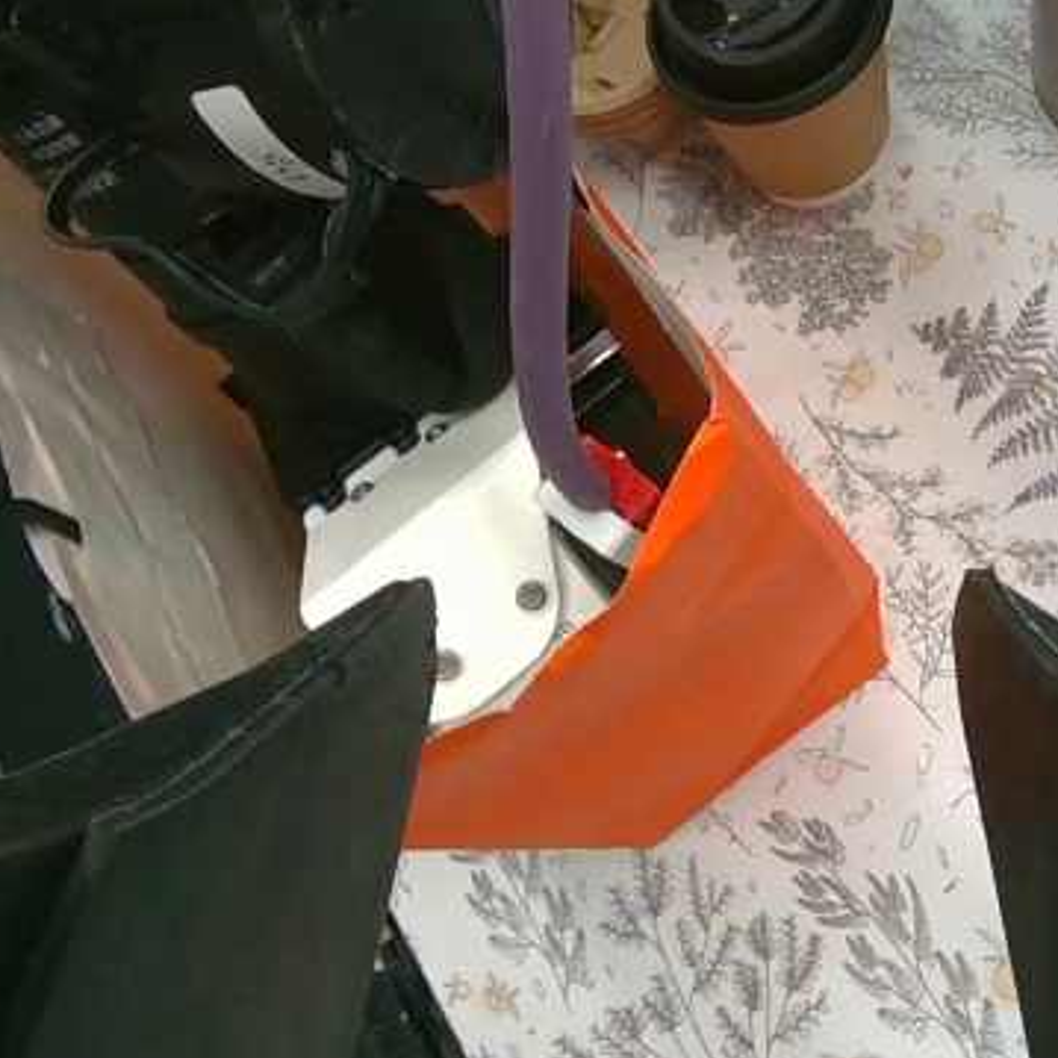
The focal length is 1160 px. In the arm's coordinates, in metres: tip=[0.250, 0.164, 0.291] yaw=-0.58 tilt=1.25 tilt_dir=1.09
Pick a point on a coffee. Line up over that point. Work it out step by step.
Coffee: pixel (773, 4)
Going straight down, the gripper lands at: (929, 792)
Gap right in the picture ≈ -0.024 m
Gap up in the picture ≈ 0.251 m
Picture right, in the arm's axes = (cos(yaw), sin(yaw)) = (cos(-0.58), sin(-0.58)) = (0.836, -0.548)
Picture up, in the arm's axes = (-sin(yaw), cos(yaw)) = (0.548, 0.836)
Move = gap right × picture right + gap up × picture up = -0.024 × (0.836, -0.548) + 0.251 × (0.548, 0.836) = (0.117, 0.223) m
Goal = tip + move = (0.250, 0.164) + (0.117, 0.223) = (0.367, 0.387) m
Length of the move = √(0.117² + 0.223²) = 0.252 m
Lined up already (within 0.02 m)? 0.252 ≥ 0.02, so no
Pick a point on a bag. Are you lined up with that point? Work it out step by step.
Bag: pixel (608, 752)
Going straight down, the gripper lands at: (929, 792)
Gap right in the picture ≈ -0.060 m
Gap up in the picture ≈ -0.003 m
Picture right, in the arm's axes = (cos(yaw), sin(yaw)) = (cos(-0.58), sin(-0.58)) = (0.836, -0.548)
Picture up, in the arm's axes = (-sin(yaw), cos(yaw)) = (0.548, 0.836)
Move = gap right × picture right + gap up × picture up = -0.060 × (0.836, -0.548) + (-0.003) × (0.548, 0.836) = (-0.052, 0.030) m
Goal = tip + move = (0.250, 0.164) + (-0.052, 0.030) = (0.198, 0.194) m
Length of the move = √((-0.052)² + 0.030²) = 0.060 m
Lined up (within 0.02 m)? 0.060 ≥ 0.02, so no
